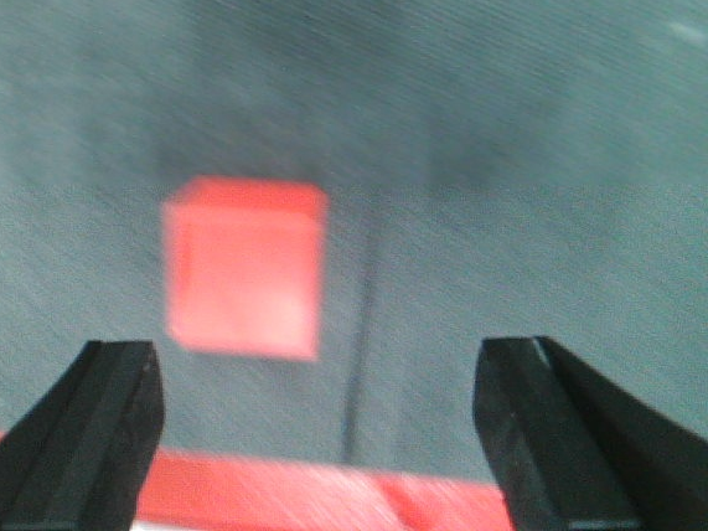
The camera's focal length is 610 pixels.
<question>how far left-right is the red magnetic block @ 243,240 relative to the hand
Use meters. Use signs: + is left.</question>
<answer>0.015</answer>
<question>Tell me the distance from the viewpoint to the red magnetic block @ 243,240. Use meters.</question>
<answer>0.142</answer>
